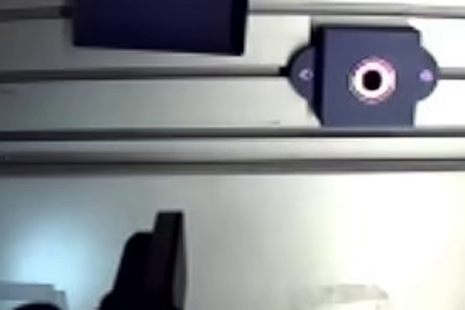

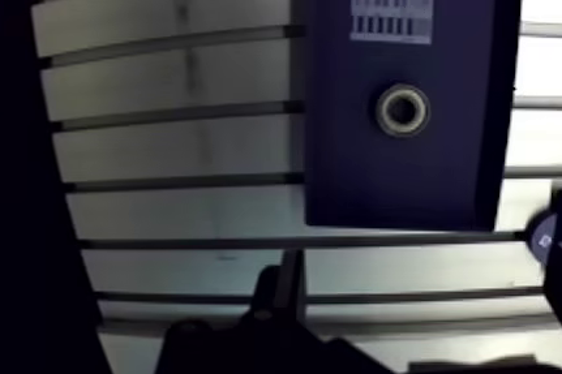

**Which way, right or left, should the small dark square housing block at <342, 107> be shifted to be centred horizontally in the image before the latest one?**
Left

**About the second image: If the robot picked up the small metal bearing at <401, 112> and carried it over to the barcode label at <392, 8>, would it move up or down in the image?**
Up

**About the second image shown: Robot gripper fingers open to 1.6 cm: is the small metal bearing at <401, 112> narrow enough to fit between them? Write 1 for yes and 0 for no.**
0

